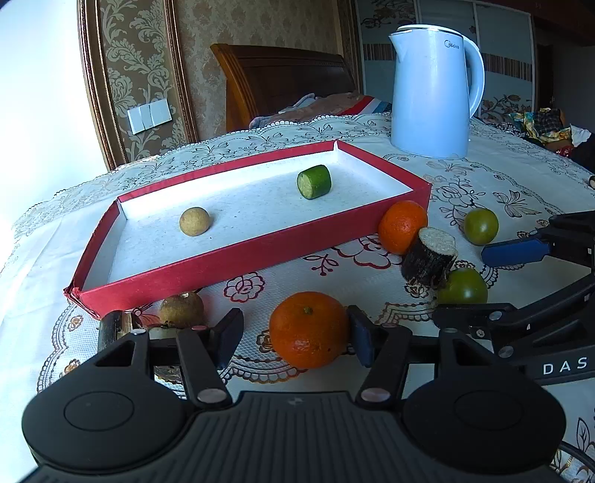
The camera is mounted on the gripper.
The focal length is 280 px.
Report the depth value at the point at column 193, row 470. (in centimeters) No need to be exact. 4 cm.
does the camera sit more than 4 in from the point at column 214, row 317 Yes.
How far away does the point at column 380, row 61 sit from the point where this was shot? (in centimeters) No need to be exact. 282 cm.
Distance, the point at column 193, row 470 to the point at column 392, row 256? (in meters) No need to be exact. 0.20 m.
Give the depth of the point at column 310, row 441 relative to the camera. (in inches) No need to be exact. 2 in.
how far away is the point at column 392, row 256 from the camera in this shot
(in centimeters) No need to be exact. 21 cm.
